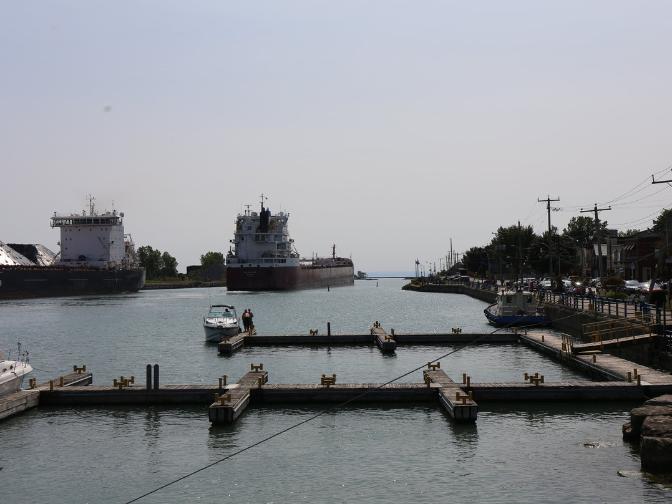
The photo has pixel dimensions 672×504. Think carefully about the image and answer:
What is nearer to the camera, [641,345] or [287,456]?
[287,456]

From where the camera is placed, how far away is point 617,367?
2568 centimetres

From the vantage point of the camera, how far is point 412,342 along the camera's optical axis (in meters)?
40.2

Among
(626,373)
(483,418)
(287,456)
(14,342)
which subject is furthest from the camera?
(14,342)

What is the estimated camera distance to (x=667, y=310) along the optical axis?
34.2 m

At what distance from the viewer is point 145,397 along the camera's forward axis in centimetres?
2272

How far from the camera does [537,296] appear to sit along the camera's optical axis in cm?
5408

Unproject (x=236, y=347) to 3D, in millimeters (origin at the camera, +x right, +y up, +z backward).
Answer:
(-6471, -6217, -38252)

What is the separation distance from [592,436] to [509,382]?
22.3 feet

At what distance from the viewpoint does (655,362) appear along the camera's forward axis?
86.9 ft

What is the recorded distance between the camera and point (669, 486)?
13.6 m

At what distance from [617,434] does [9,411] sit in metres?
20.2

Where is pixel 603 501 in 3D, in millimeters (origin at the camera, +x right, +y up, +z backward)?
(5932, -5541, -13074)

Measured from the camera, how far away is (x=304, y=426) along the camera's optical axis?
1992 cm

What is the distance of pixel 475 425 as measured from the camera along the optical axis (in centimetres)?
1932

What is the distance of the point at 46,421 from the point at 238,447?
7.82 m

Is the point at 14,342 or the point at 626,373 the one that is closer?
the point at 626,373

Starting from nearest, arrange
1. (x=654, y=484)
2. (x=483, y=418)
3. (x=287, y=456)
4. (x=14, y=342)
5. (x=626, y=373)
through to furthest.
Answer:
(x=654, y=484) → (x=287, y=456) → (x=483, y=418) → (x=626, y=373) → (x=14, y=342)

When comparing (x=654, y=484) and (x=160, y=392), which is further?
(x=160, y=392)

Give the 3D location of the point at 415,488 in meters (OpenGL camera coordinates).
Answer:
(1.93, -5.70, -14.23)

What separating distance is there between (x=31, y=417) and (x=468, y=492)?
1589 centimetres

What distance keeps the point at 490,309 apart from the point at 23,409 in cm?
4113

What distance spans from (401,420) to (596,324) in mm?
15576
